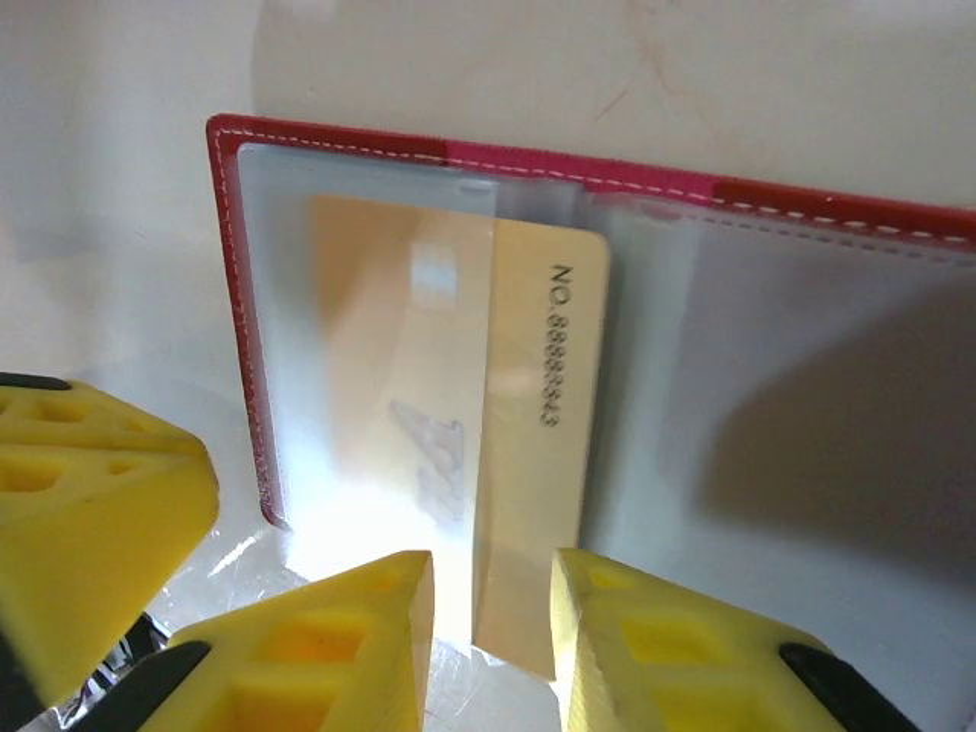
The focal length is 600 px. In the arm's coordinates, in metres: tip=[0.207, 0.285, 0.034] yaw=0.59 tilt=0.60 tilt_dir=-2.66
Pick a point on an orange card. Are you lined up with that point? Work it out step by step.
Orange card: at (542, 459)
Going straight down, the gripper lands at: (534, 537)
Error right in the image ≈ 0.000 m
Error up in the image ≈ 0.017 m
Image right, in the arm's axes = (cos(yaw), sin(yaw)) = (cos(0.59), sin(0.59)) = (0.831, 0.556)
Image up, in the arm's axes = (-sin(yaw), cos(yaw)) = (-0.556, 0.831)
Move = error right × image right + error up × image up = 0.000 × (0.831, 0.556) + 0.017 × (-0.556, 0.831) = (-0.009, 0.014) m
New position = tip + move = (0.207, 0.285) + (-0.009, 0.014) = (0.198, 0.299) m
Distance to move = √((-0.009)² + 0.014²) = 0.017 m
Lined up (within 0.02 m)? 0.017 < 0.02, so yes
